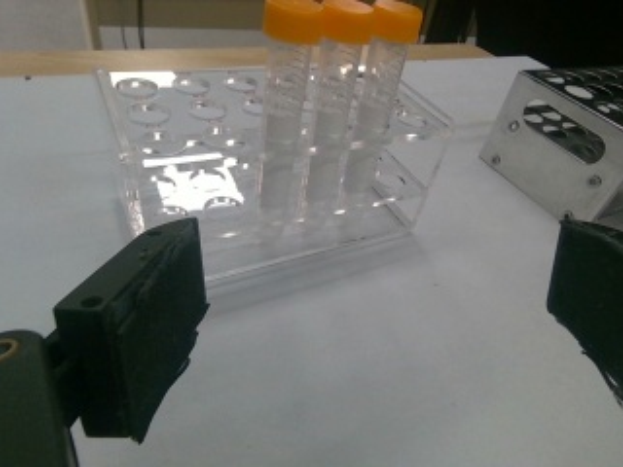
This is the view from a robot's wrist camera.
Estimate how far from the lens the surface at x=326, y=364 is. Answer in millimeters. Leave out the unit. 179
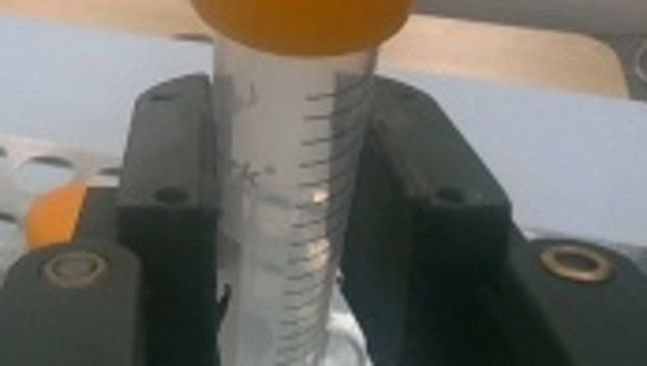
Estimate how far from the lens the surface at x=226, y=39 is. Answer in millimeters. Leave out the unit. 69
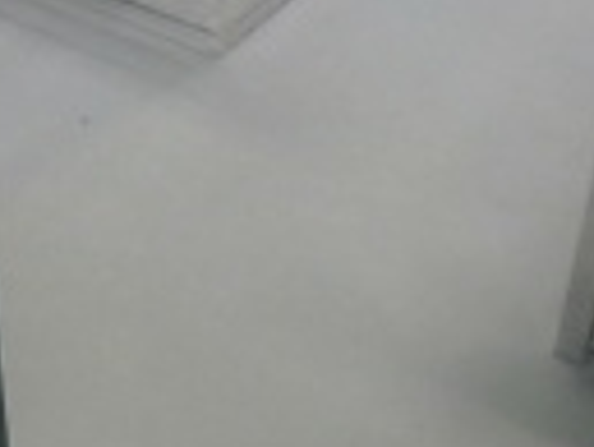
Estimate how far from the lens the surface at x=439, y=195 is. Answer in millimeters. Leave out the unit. 231
